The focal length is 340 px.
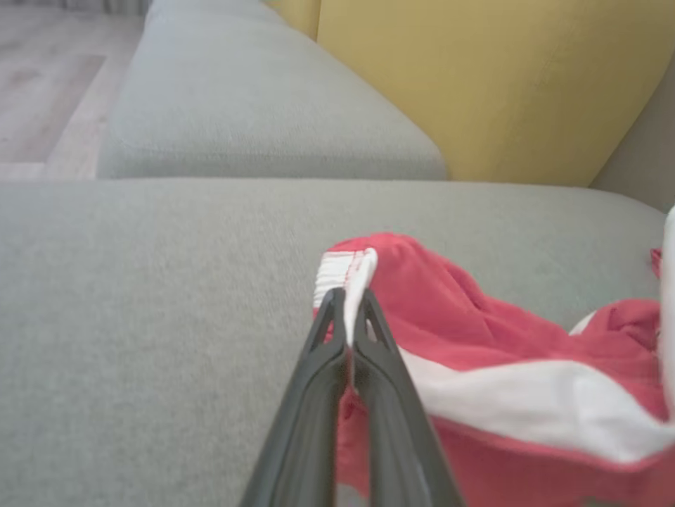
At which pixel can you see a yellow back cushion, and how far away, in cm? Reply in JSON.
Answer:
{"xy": [496, 84], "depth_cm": 57.7}

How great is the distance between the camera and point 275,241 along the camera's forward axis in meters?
0.268

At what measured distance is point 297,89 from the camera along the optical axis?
2.095 ft

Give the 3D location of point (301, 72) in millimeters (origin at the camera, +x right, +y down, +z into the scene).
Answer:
(-76, -385, 745)

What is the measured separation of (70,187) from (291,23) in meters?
1.664

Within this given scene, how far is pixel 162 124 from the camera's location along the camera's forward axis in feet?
1.576

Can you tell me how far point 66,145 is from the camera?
3.517 feet

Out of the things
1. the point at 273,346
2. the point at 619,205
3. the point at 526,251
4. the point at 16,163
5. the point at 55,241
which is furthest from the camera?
the point at 16,163

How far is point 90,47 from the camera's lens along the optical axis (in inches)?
74.99

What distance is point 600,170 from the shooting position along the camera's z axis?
26.90 inches

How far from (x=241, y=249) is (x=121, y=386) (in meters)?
0.118

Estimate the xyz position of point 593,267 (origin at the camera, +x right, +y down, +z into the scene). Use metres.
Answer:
(0.247, 0.013, 0.318)

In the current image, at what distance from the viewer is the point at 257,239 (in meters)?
0.268

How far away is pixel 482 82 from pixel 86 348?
672mm

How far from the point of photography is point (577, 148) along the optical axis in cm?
61.1

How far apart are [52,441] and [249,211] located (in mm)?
204

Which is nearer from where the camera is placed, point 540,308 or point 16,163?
point 540,308

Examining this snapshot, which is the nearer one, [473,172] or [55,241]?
[55,241]
